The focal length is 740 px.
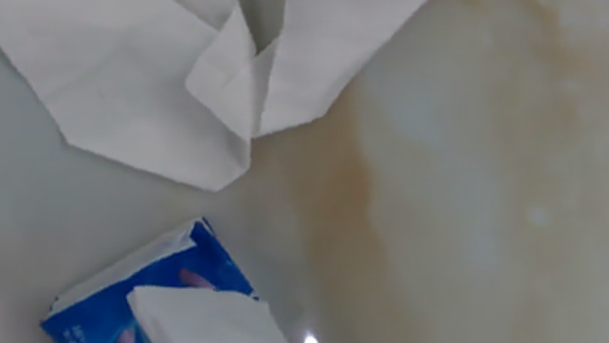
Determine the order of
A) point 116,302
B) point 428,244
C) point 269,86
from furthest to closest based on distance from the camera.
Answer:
point 428,244 → point 269,86 → point 116,302

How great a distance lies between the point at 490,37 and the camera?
407 millimetres

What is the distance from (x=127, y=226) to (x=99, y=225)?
1.5 centimetres

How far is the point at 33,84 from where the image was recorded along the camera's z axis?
387mm

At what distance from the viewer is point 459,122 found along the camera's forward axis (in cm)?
40.9

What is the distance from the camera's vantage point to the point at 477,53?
407 millimetres

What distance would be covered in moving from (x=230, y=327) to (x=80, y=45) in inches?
6.51

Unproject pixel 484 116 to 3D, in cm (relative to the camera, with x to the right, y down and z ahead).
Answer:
(9.5, -2.9, 41.0)

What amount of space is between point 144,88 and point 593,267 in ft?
0.859

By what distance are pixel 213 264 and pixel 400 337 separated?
118 mm

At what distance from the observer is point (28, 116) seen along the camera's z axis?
389mm

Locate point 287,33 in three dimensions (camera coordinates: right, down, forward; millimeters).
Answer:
(-8, -68, 377)

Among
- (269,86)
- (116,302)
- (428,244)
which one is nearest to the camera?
(116,302)

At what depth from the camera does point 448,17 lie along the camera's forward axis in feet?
1.325

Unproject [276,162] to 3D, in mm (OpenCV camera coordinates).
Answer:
(-15, -5, 403)

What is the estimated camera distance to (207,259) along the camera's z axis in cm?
37.2

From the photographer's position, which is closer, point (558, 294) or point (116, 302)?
point (116, 302)

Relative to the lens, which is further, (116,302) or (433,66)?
(433,66)

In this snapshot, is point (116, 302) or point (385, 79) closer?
point (116, 302)

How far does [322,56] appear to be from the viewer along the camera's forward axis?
0.383 meters

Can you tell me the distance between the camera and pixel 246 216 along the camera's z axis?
0.404m

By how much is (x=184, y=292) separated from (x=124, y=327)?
0.117 ft

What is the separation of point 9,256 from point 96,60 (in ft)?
0.385
